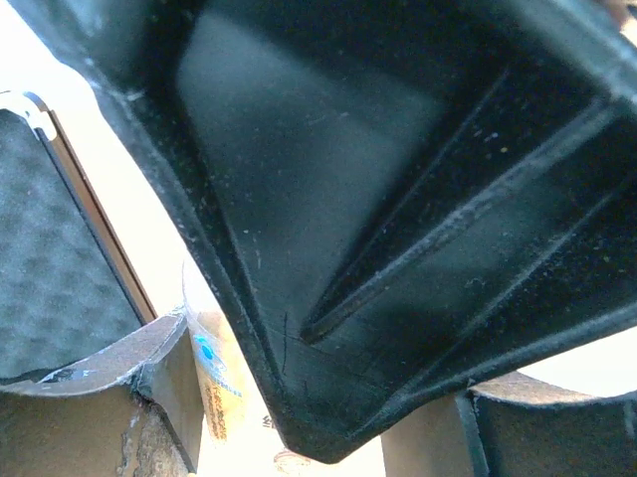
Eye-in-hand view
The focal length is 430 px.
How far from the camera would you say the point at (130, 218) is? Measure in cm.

The point at (130, 218) sits about 29.9cm away.

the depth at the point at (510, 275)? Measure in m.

I'd say 0.059m.

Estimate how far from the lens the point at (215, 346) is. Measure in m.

That's 0.093m.

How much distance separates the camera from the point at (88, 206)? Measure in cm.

Around 25.5cm.

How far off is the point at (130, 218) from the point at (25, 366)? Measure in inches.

approx 5.9in

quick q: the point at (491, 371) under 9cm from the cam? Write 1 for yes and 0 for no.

1

